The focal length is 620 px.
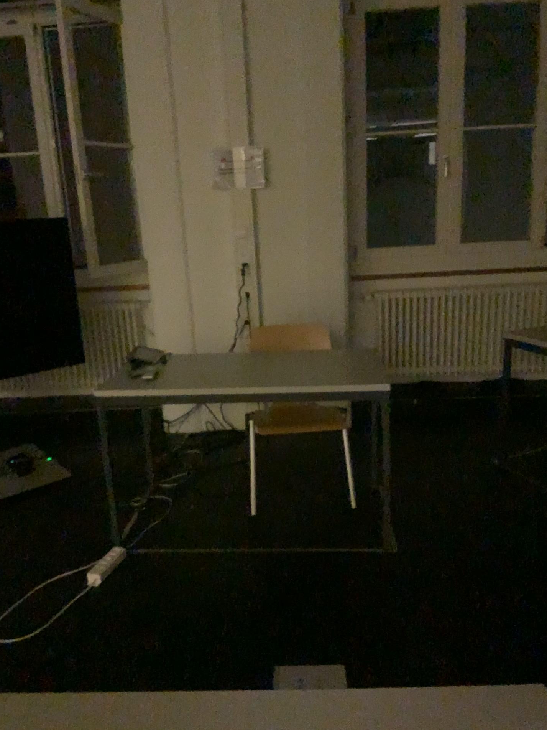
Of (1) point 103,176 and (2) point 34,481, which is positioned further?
(1) point 103,176

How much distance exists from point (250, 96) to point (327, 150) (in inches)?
21.1

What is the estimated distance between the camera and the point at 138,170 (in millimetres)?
3605

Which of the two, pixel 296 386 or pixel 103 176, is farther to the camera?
pixel 103 176

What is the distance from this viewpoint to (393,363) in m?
4.27

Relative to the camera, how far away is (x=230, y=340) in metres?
3.79

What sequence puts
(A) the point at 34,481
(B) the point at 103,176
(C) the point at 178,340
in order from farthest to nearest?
(B) the point at 103,176 → (C) the point at 178,340 → (A) the point at 34,481

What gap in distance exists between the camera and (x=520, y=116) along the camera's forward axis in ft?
12.9

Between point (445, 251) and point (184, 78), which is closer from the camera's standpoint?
point (184, 78)

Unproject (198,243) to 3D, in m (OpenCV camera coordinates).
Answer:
(-0.45, -0.74, 3.71)

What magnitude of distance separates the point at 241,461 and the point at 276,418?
0.71m

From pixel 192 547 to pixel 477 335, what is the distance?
2.47 meters

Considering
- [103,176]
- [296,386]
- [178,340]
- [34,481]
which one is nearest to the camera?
[296,386]

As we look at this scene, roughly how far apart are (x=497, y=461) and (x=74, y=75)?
11.5ft

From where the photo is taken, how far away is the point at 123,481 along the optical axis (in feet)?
10.9

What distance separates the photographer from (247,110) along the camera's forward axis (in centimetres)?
350

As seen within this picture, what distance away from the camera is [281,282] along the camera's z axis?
148 inches

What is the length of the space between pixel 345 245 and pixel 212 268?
0.81 meters

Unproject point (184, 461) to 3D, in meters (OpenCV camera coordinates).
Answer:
(-0.52, 0.56, 3.58)

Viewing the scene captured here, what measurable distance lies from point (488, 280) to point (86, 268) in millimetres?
2755

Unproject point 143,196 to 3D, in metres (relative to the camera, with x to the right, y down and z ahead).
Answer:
(-0.77, -0.99, 3.63)

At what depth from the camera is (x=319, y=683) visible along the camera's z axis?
1861 millimetres

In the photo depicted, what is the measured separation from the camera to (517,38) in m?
3.87
